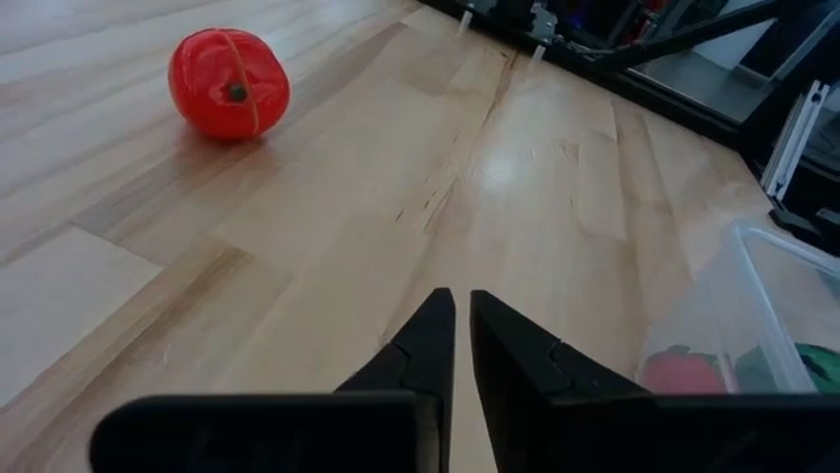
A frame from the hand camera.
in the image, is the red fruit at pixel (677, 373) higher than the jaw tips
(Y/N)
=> N.
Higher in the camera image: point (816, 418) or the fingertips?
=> In the camera image, the fingertips appear higher than point (816, 418).
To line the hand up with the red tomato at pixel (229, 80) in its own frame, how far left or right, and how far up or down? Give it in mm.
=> It's 108 mm to the left and 58 mm up.
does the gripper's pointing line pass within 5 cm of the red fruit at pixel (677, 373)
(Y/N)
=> N
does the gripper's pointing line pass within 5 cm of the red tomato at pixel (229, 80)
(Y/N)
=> N
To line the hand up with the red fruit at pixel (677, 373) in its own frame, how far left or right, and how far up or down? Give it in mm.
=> To center the red fruit at pixel (677, 373) on the tool axis, the gripper moves 100 mm to the right and 61 mm down.
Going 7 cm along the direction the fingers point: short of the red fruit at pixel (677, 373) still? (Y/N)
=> N
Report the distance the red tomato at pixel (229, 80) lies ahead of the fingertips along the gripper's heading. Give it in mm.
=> That'd be 130 mm.
